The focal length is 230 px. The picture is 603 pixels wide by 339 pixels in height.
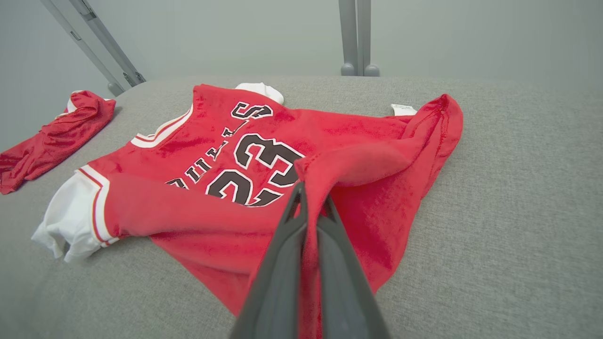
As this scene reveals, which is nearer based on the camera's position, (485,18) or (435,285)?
(435,285)

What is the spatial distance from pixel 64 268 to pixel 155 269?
0.455 ft

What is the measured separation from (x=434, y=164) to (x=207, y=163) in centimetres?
24.5

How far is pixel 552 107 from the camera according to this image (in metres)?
0.255

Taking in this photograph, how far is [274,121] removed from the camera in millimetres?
268

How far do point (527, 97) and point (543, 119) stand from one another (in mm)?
47

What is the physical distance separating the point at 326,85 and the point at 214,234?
0.938ft

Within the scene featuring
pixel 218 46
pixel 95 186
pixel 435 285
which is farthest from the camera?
pixel 218 46

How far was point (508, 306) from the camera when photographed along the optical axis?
14.8 cm

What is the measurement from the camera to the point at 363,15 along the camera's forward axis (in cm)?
55.6

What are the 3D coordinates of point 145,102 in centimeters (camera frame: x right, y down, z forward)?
(-32.2, -13.8, 47.4)

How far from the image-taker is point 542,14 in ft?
1.393

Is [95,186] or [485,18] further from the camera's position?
[485,18]

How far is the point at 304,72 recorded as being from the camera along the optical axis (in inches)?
29.30

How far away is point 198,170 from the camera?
0.277m

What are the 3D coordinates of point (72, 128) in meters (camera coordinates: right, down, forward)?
(-0.418, -0.074, 0.409)

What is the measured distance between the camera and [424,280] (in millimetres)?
168

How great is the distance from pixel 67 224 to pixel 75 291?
7.2 cm

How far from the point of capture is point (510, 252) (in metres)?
0.168

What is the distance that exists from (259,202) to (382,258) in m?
0.116

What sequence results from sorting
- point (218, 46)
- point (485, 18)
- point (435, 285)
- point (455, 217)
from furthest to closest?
point (218, 46) > point (485, 18) > point (455, 217) > point (435, 285)

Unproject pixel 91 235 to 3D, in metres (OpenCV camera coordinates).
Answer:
(-0.216, 0.069, 0.232)
